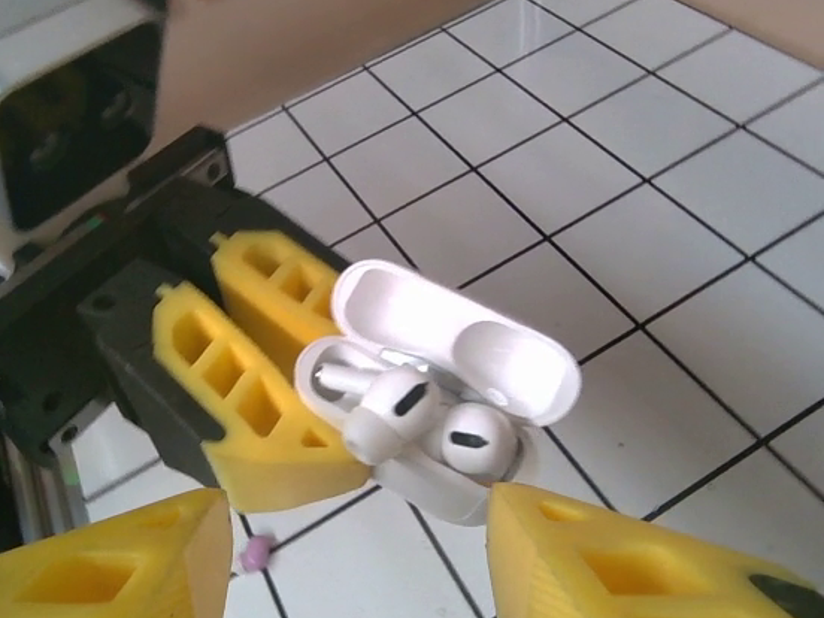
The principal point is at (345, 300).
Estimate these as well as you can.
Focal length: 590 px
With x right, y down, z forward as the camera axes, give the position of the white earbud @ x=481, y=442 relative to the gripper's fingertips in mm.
(26, -5, 30)

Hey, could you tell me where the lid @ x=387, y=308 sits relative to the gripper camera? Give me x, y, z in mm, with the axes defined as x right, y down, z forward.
(10, 2, 141)

